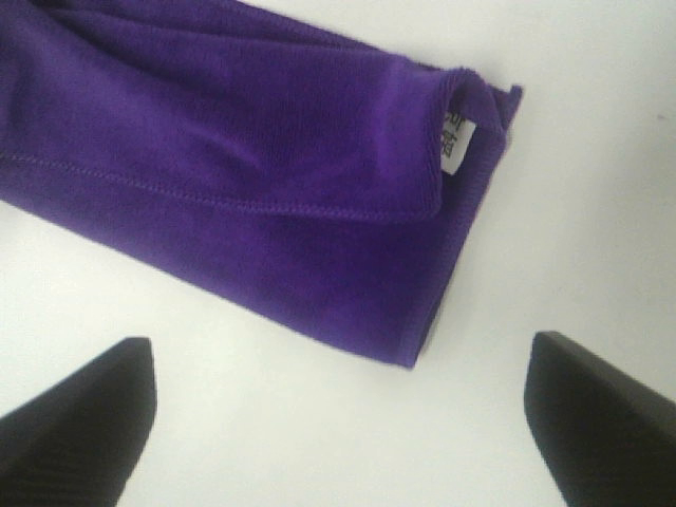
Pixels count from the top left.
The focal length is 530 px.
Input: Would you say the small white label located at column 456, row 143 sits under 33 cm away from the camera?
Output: yep
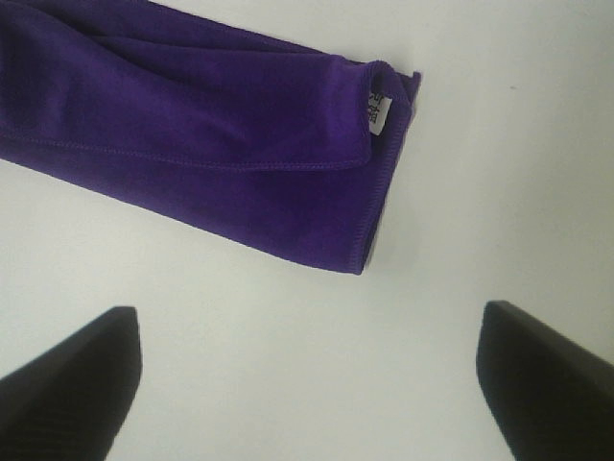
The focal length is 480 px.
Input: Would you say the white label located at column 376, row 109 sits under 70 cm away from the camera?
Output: yep
